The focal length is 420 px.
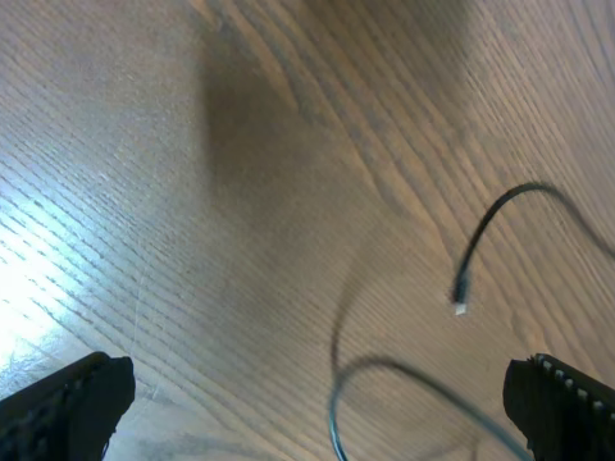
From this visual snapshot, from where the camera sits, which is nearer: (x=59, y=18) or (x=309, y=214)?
(x=59, y=18)

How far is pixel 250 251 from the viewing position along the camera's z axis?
0.251 metres

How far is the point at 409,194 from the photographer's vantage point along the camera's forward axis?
278 millimetres

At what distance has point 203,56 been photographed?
221 mm

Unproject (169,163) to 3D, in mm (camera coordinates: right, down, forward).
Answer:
(-74, -36, 227)

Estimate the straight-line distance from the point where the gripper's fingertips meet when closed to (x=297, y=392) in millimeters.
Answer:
202

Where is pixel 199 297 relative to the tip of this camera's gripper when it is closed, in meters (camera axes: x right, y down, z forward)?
(-0.066, 0.006, 0.152)

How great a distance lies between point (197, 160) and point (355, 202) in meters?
0.100

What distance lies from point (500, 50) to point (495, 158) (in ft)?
0.239

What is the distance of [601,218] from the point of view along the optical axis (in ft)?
1.128

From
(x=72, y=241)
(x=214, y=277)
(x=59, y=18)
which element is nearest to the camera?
(x=59, y=18)

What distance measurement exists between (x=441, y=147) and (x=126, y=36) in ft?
0.650

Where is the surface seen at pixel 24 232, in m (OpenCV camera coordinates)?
(-0.142, 0.001, 0.212)

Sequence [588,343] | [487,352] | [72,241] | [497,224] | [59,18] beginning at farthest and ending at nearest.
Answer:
[588,343] → [487,352] → [497,224] → [72,241] → [59,18]

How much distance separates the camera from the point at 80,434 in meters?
0.084

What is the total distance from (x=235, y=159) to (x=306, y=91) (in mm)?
58

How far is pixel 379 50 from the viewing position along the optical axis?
25.1 centimetres

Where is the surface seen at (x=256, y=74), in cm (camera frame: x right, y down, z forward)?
(-2.8, -8.6, 23.2)

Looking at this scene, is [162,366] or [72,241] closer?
[72,241]

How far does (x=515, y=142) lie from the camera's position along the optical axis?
0.298 metres

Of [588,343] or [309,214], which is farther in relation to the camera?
[588,343]

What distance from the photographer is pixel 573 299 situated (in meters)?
0.352

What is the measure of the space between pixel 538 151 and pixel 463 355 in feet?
0.549

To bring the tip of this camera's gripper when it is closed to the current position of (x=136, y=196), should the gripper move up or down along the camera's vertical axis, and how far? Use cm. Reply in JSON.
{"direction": "up", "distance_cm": 5.2}

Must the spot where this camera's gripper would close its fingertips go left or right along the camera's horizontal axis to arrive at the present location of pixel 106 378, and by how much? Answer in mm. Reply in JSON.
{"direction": "left", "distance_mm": 47}

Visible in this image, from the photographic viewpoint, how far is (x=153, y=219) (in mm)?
230

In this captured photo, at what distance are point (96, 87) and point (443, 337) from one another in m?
0.279
